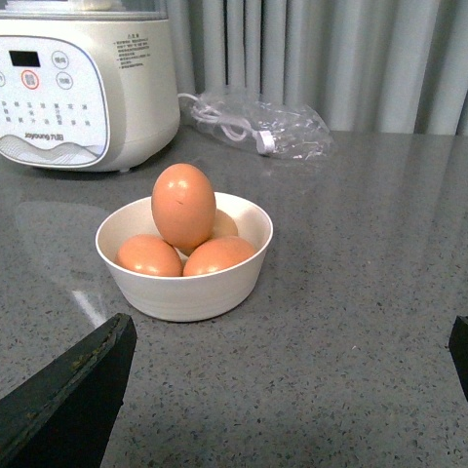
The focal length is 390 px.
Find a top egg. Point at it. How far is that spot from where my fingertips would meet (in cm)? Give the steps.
Where the fingertips would meet: pixel (284, 325), depth ≈ 10.0 cm
Top egg: pixel (184, 207), depth ≈ 24.4 cm
Forward = object depth - fingertip depth = 24.4 - 10.0 = 14.4 cm
Right of the fingertips ≈ -5.1 cm
Down from the fingertips ≈ -4.2 cm
Distance = √(forward² + right² + down²) = √(14.4² + (-5.1)² + (-4.2)²) = 15.8 cm
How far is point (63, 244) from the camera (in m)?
0.336
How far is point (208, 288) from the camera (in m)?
0.226
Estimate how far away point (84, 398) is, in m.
0.077
